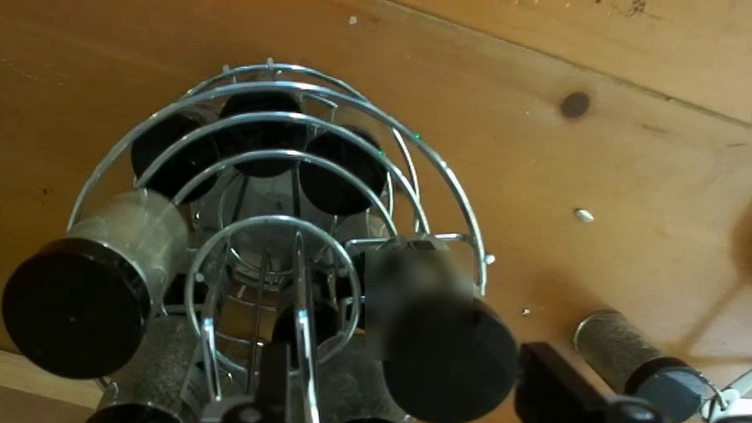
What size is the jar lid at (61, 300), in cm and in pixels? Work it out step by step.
Actual span ≈ 4.2 cm
Edge pixels: (11, 276), (140, 340)
Apparent span = √((140 - 11)² + (340 - 276)²) = 144 px
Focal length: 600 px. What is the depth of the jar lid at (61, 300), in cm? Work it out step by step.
Depth = focal length × actual span / apparent span = 600 × 4.2 / 144 = 17.5 cm
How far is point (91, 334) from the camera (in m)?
0.186
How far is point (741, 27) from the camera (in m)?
0.359
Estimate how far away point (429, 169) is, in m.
0.390
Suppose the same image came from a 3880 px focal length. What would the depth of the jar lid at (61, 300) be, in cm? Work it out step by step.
Depth = focal length × actual span / apparent span = 3880 × 4.2 / 144 = 113.2 cm
